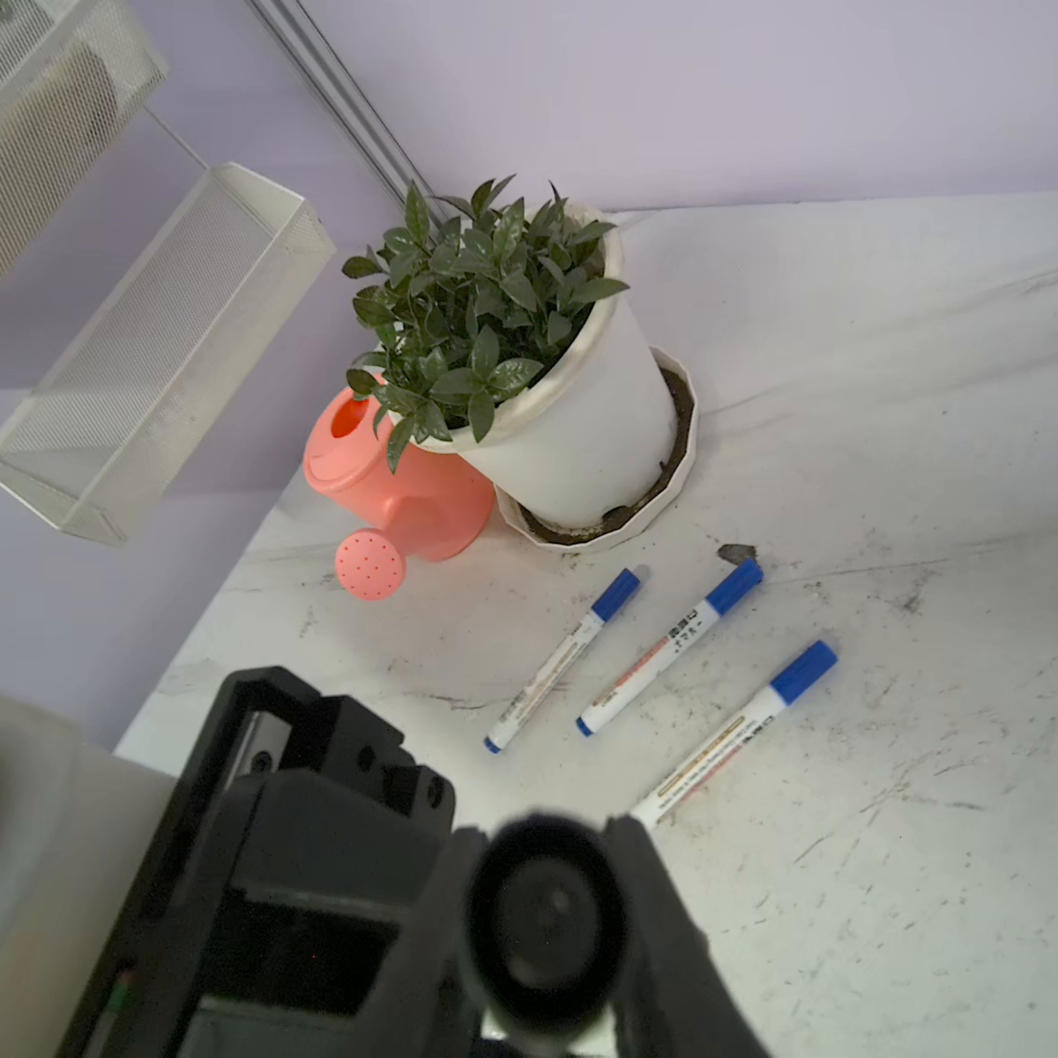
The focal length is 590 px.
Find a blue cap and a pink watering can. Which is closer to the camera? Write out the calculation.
Blue cap: at (748, 575), depth ≈ 33.7 cm
Pink watering can: at (425, 504), depth ≈ 42.1 cm
Comparison: 33.7 < 42.1
Closer: blue cap
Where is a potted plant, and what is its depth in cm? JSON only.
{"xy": [513, 376], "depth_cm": 27.4}
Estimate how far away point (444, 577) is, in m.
0.48
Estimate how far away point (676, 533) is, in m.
0.39
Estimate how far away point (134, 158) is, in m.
0.54
